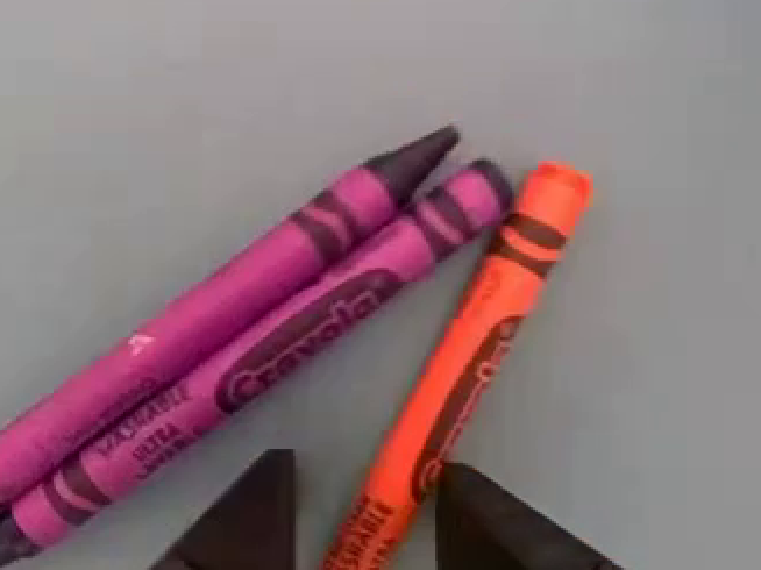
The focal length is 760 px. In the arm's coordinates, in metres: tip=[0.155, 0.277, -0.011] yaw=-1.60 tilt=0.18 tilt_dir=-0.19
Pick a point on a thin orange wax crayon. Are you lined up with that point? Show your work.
Thin orange wax crayon: pixel (434, 419)
Going straight down, the gripper lands at: (354, 496)
Offset right in the image ~ 0.010 m
Offset up in the image ~ 0.012 m
Image right, in the arm's axes = (cos(yaw), sin(yaw)) = (cos(-1.60), sin(-1.60)) = (-0.029, -1.000)
Image up, in the arm's axes = (-sin(yaw), cos(yaw)) = (1.000, -0.029)
Move = offset right * image right + offset up * image up = 0.010 * (-0.029, -1.000) + 0.012 * (1.000, -0.029) = (0.012, -0.010) m
New position = tip + move = (0.155, 0.277) + (0.012, -0.010) = (0.167, 0.267) m
Distance to move = sqrt(0.012**2 + (-0.010)**2) = 0.016 m
Lined up (within 0.02 m)? 0.016 < 0.02, so yes
